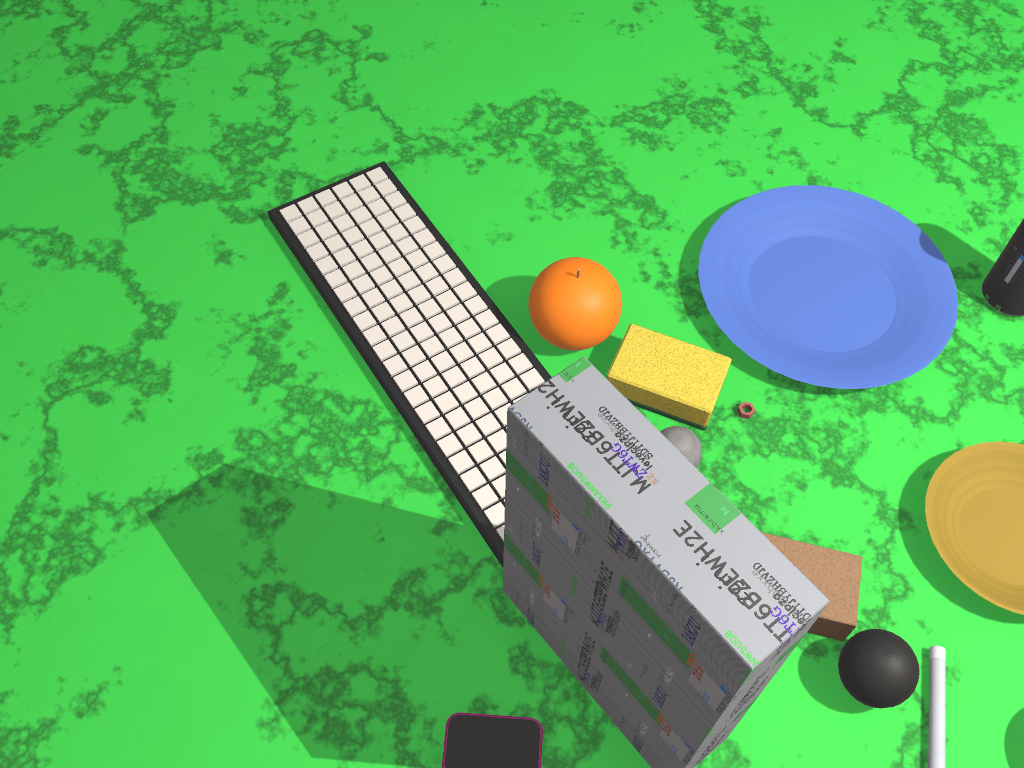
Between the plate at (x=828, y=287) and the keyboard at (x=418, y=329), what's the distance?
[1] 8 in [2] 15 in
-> 2
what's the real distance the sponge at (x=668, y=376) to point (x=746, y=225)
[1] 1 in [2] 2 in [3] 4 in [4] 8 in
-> 4
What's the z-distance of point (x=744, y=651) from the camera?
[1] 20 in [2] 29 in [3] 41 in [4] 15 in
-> 1
